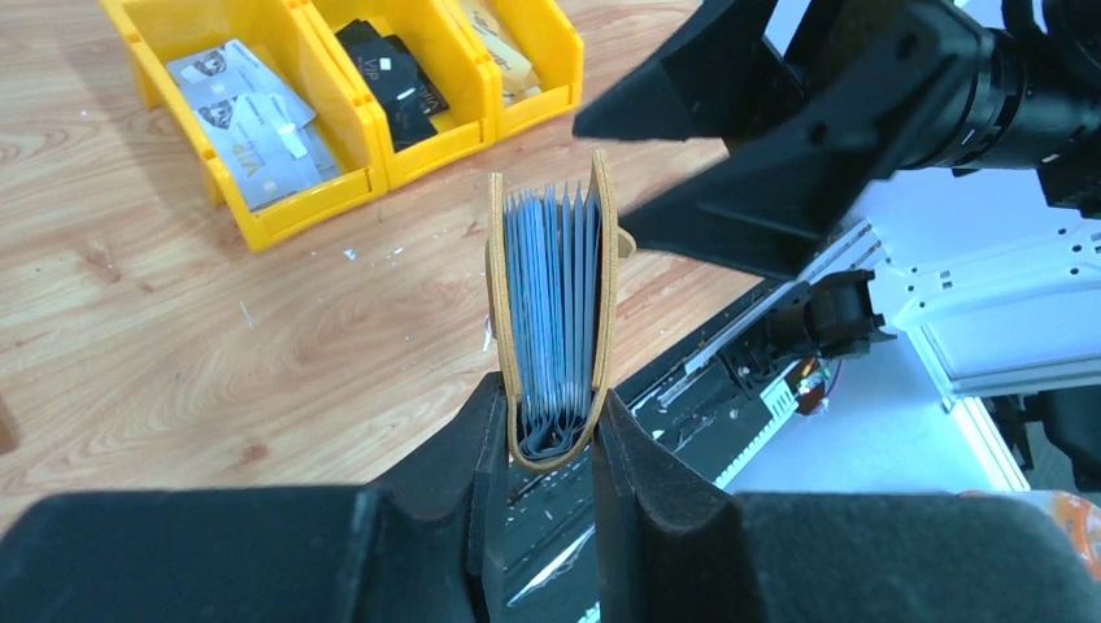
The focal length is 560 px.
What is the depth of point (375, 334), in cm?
46.6
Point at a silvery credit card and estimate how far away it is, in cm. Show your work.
Position in the image: (242, 120)
Edges: (233, 99), (286, 196)
Apparent size = √((286 − 233)² + (196 − 99)²) = 111 px
Actual size ≈ 8.5 cm
Depth = focal length × actual size / apparent size = 560 × 8.5 / 111 = 42.9 cm
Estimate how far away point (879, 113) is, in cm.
16.7
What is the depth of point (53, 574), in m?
0.03
